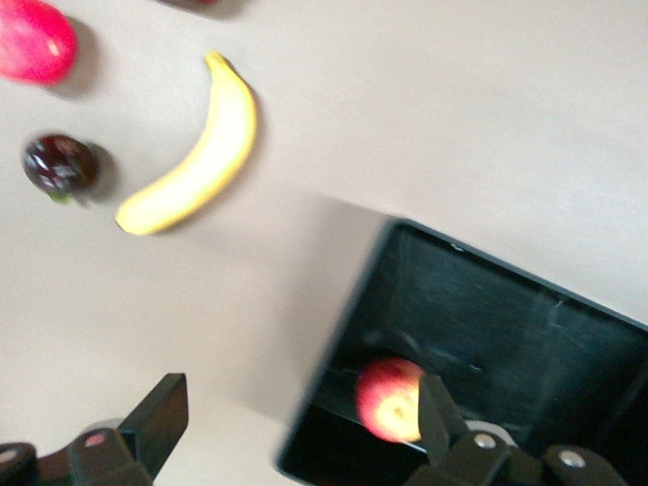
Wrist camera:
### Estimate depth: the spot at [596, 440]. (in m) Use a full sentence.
In camera coordinates, the spot at [596, 440] has a depth of 0.406 m.

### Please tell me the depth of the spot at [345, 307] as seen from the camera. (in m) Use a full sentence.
In camera coordinates, the spot at [345, 307] has a depth of 0.406 m.

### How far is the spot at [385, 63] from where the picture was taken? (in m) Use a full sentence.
The estimated depth of the spot at [385, 63] from the camera is 0.357 m.

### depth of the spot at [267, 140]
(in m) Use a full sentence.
The spot at [267, 140] has a depth from the camera of 0.380 m.

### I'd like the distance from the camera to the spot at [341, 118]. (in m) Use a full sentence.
The picture puts the spot at [341, 118] at a depth of 0.370 m.

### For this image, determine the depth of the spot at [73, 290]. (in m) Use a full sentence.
The camera is separated from the spot at [73, 290] by 0.430 m.

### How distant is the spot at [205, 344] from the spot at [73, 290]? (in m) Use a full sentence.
The distance from the spot at [73, 290] to the spot at [205, 344] is 0.158 m.

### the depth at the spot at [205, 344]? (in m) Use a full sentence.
The distance from the camera to the spot at [205, 344] is 0.429 m.

